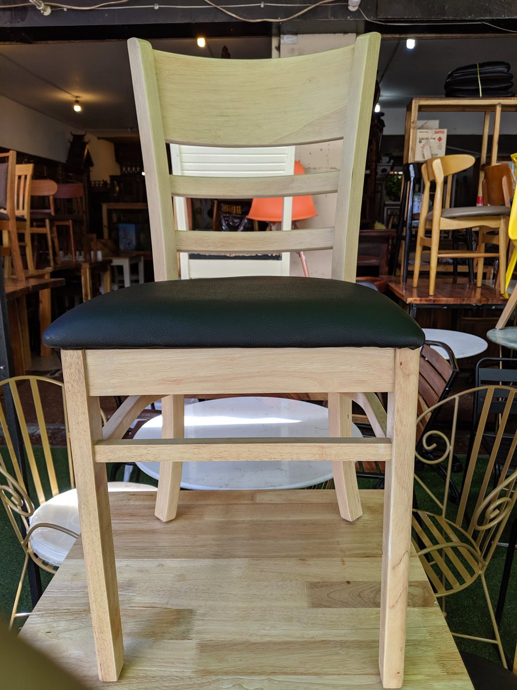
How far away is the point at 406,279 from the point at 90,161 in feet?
25.6

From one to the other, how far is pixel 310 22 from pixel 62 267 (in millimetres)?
3450

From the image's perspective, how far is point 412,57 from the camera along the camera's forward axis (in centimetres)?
584

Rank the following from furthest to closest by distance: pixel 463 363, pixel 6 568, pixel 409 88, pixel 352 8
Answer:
1. pixel 409 88
2. pixel 463 363
3. pixel 352 8
4. pixel 6 568

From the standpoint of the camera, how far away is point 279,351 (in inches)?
25.2

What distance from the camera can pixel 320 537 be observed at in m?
1.03

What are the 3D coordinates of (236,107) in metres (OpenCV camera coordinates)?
(-0.04, -0.44, 0.97)

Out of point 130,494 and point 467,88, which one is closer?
point 130,494

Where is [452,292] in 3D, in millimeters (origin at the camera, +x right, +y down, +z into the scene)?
(1227, -333, 3344)

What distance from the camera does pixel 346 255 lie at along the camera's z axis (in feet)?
3.13

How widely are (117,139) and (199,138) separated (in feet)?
32.8

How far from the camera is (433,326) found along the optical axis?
4.03m

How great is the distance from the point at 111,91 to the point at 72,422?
7535 mm

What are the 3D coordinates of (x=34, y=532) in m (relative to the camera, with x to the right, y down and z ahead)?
(-0.53, 0.44, 1.24)

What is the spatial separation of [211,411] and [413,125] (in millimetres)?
3375

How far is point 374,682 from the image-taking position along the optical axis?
72 cm

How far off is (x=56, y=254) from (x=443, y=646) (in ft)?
23.9

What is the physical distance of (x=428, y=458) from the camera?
236 centimetres

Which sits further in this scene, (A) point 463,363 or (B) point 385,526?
(A) point 463,363

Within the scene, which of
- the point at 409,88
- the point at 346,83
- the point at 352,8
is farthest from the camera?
the point at 409,88

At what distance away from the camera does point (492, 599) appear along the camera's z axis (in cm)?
155

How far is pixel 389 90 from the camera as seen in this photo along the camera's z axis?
295 inches

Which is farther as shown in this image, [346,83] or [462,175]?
[462,175]
